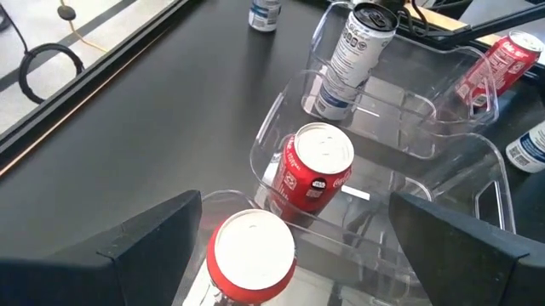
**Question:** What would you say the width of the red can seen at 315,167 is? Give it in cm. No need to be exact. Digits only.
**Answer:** 6

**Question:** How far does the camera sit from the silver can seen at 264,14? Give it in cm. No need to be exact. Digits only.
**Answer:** 50

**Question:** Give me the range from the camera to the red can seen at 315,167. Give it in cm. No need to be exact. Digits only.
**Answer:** 23

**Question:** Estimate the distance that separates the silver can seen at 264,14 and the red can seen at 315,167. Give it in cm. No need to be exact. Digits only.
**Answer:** 38

